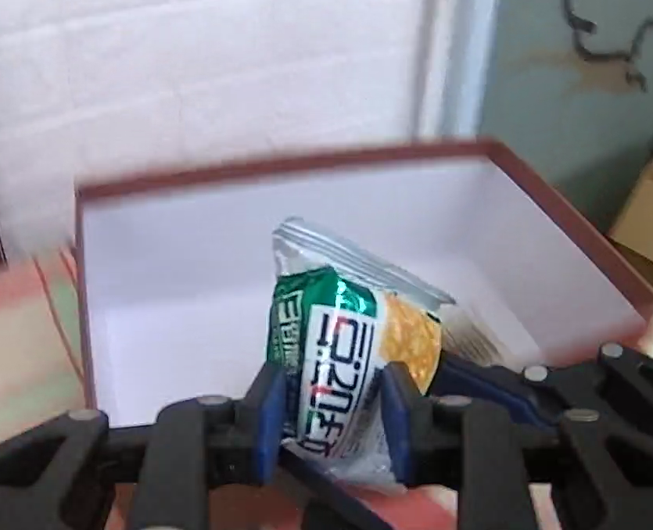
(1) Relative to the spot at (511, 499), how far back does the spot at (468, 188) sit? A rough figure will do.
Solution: 34 cm
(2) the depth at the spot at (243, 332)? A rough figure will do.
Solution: 38 cm
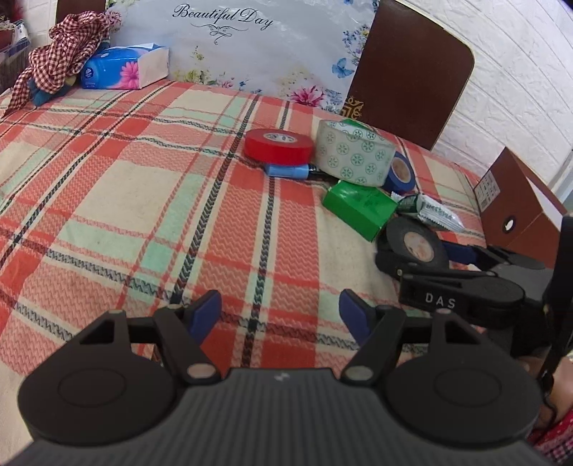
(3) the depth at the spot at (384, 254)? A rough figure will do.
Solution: 21 cm
